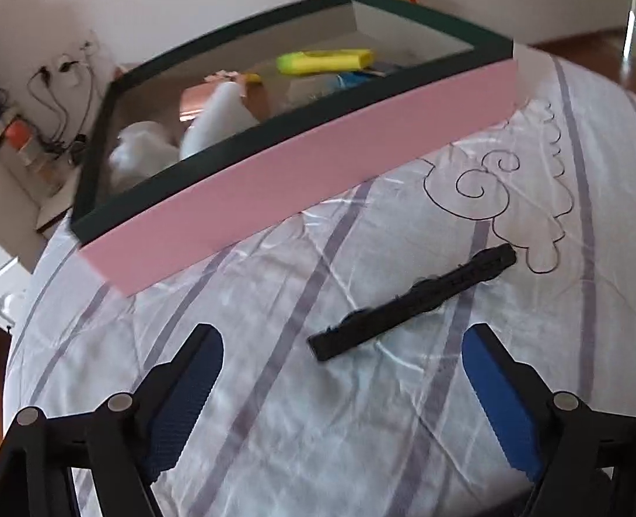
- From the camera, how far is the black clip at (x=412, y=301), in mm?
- 139 mm
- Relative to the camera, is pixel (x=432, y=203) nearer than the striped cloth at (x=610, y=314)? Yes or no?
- No
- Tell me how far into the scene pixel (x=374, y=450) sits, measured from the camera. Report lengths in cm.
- 11.9 cm
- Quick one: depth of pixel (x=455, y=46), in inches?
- 8.6 in
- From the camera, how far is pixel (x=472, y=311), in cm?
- 14.3 cm
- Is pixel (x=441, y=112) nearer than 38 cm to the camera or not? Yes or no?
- Yes
